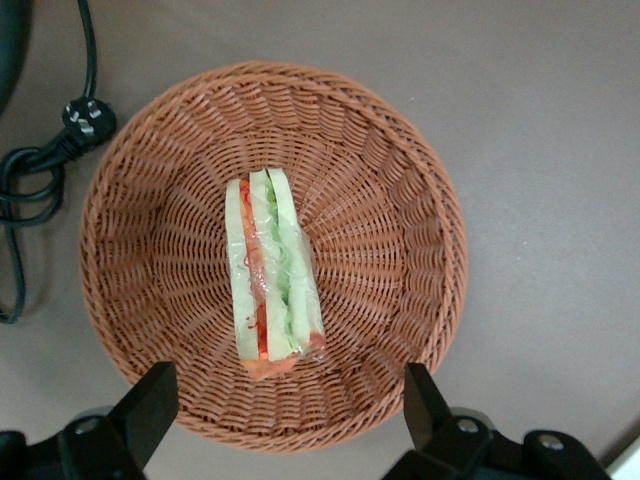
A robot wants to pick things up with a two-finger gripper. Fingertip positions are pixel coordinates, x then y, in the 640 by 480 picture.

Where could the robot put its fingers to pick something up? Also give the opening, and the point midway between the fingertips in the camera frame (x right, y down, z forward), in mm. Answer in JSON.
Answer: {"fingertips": [[230, 319], [324, 315]], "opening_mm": 59, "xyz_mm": [-28, 44, 238]}

